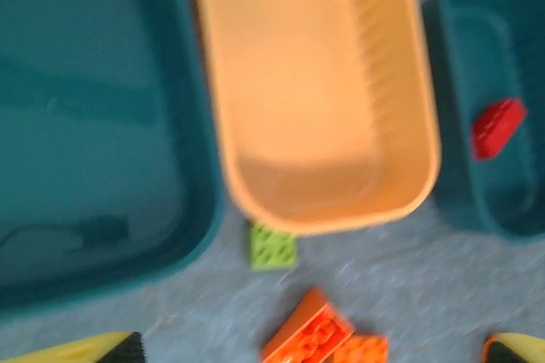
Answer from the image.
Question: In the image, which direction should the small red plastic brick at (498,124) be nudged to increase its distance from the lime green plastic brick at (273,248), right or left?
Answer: right

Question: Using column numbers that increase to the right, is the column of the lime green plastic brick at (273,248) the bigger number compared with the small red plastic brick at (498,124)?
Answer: no

